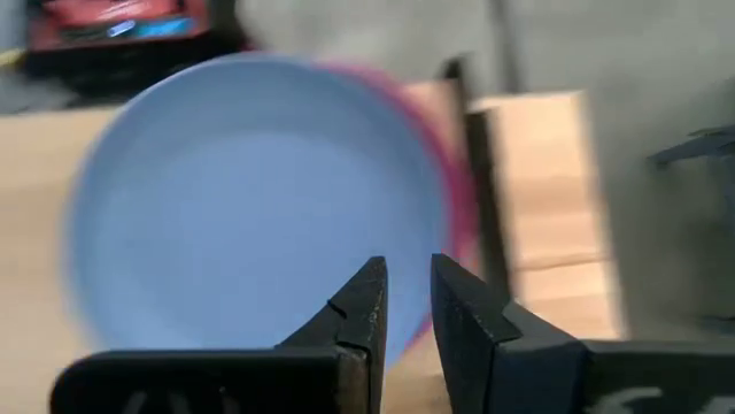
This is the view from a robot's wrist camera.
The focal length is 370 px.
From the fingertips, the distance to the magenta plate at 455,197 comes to 5 in.
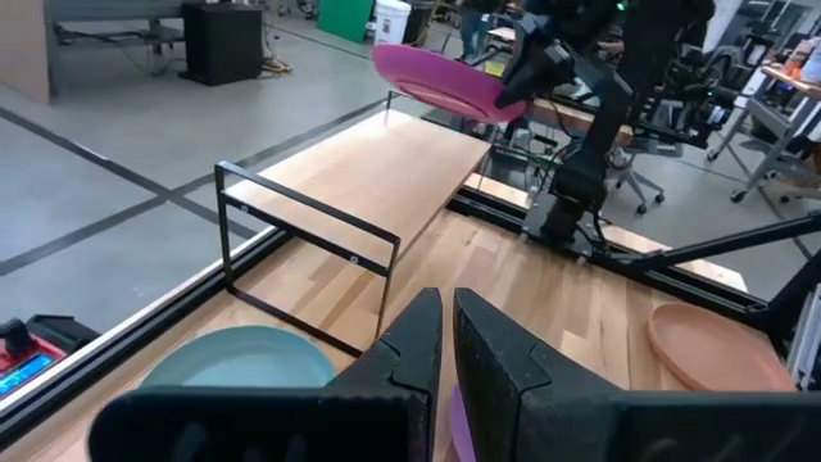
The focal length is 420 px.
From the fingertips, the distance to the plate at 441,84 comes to 15 in.
